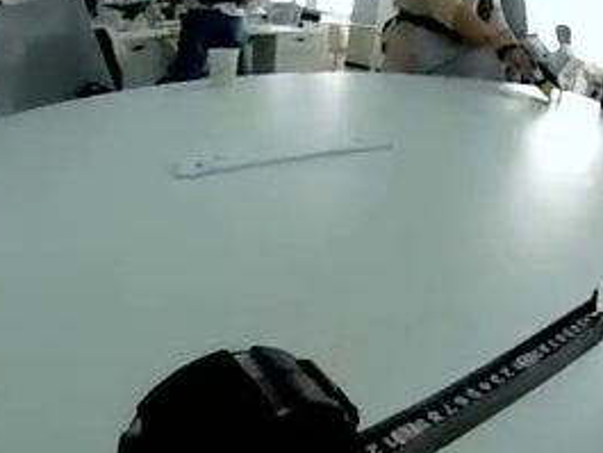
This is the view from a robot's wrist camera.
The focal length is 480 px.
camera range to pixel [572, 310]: 338 mm
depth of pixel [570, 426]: 228 mm
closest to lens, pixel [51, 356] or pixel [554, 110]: pixel [51, 356]
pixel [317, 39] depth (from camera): 3745 mm
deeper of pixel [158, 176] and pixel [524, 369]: pixel [158, 176]
